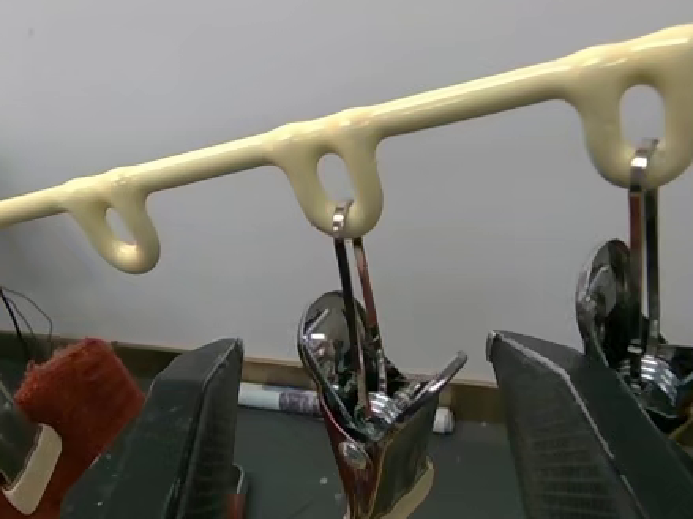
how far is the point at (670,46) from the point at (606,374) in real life approximately 0.055 m
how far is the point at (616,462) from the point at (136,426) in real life approximately 0.055 m
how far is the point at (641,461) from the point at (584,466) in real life approximately 0.007 m
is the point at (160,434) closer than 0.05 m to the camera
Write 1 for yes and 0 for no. 0
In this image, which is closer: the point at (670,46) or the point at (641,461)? the point at (641,461)
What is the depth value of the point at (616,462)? approximately 0.066 m
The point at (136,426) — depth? approximately 0.074 m
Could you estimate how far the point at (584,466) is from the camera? approximately 0.072 m
